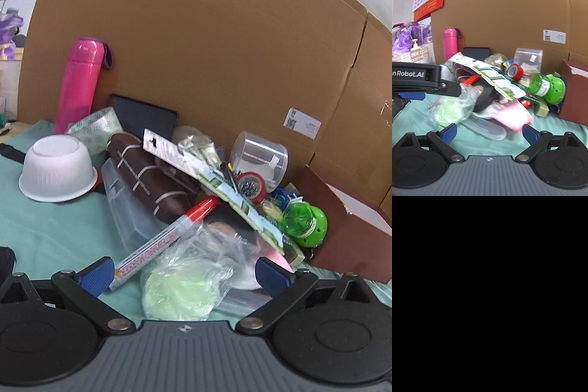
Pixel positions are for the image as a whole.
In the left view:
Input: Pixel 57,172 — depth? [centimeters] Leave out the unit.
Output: 21.8
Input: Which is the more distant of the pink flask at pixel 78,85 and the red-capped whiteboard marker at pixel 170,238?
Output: pink flask
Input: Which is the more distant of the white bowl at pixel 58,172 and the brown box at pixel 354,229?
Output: brown box
